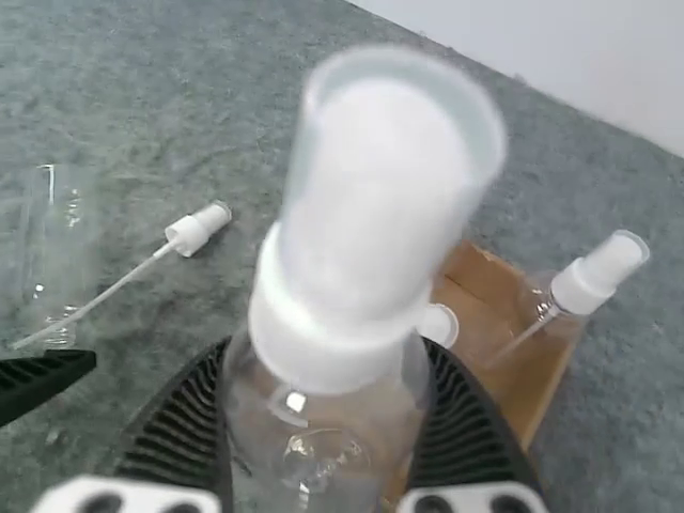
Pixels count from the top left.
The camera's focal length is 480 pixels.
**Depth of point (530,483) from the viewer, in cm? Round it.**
Around 8 cm.

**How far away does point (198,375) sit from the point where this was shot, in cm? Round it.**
Its depth is about 11 cm.

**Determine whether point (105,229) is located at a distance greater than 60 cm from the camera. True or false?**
false

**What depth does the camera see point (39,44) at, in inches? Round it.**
It's 16 in away.

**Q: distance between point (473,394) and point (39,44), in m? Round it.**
Around 0.46 m.

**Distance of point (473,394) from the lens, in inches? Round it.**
That's 4 in.

